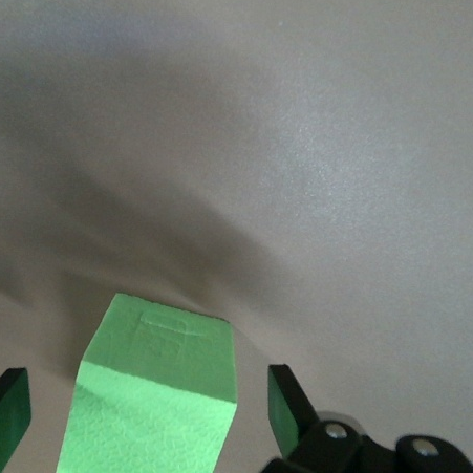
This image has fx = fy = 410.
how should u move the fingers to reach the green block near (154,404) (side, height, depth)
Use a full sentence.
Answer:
For the tool tip to get to the green block near (154,404), move it 3mm right, 3mm down and 20mm back.
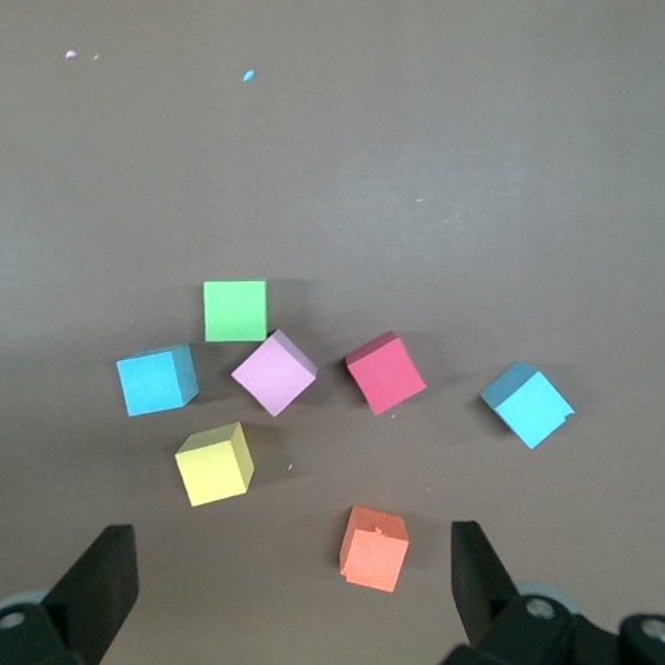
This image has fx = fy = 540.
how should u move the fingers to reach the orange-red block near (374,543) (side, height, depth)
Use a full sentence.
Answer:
For the tool tip to get to the orange-red block near (374,543), move it 61mm right, 207mm down and 381mm forward.
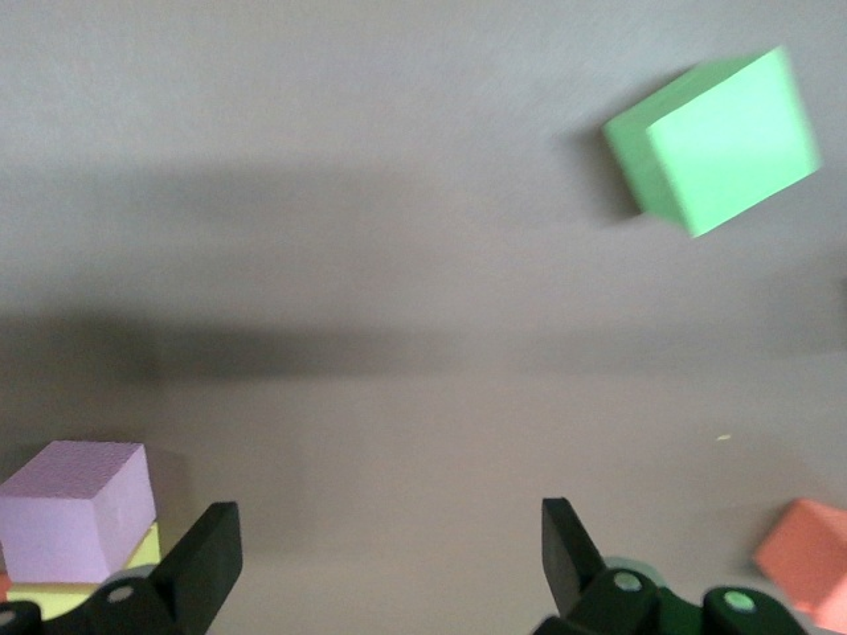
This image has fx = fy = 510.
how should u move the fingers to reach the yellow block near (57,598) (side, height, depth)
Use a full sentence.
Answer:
For the tool tip to get to the yellow block near (57,598), move it 208mm left, 122mm down and 128mm forward.
